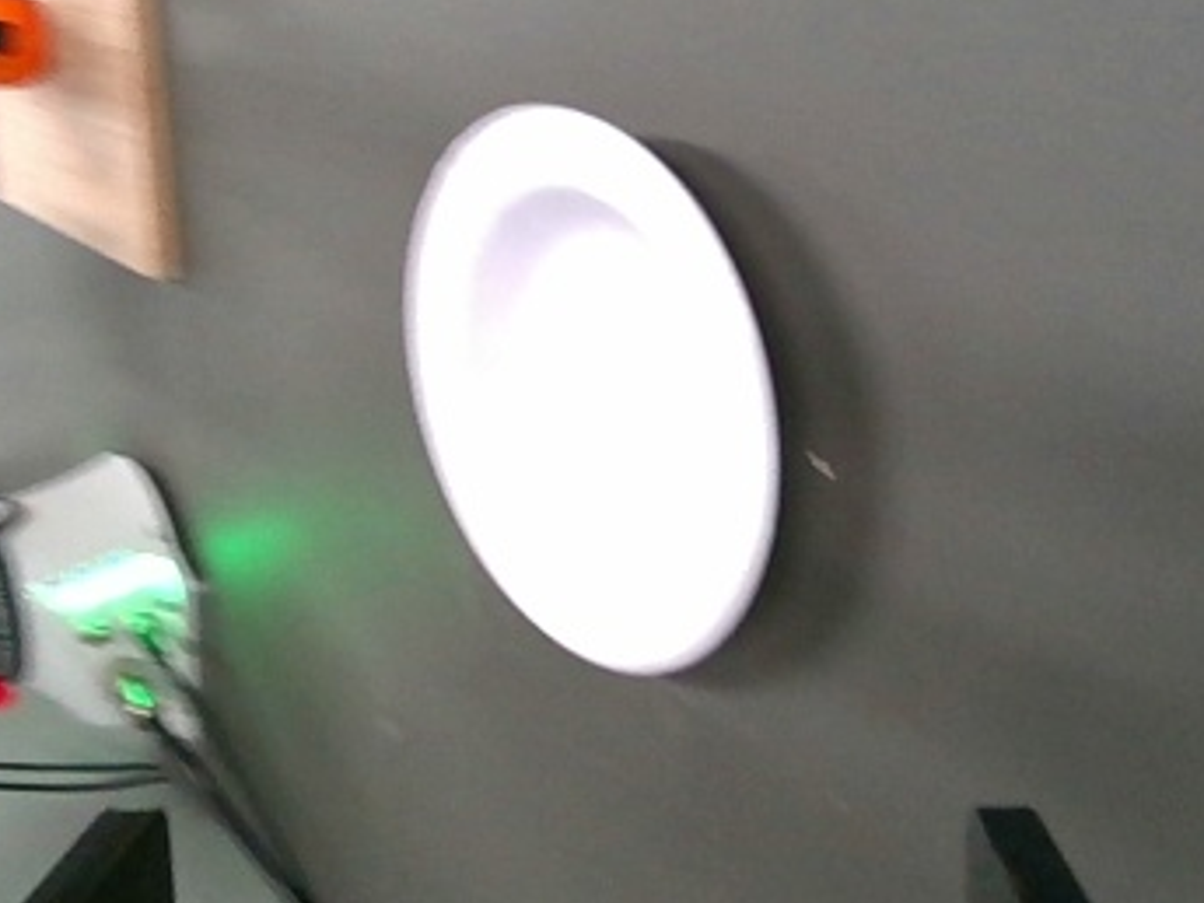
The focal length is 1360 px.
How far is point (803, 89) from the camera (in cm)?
44.2
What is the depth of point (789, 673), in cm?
50.2
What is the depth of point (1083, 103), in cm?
36.7
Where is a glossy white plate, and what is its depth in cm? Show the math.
Location: (589, 362)
Opposite edges: (501, 114), (684, 665)
Size in pixels = sqrt((684 - 501)^2 + (665 - 114)^2) = 581 px
Real size: about 21.7 cm
Depth = focal length * real size / size in pixels = 1360 * 21.7 / 581 = 50.8 cm
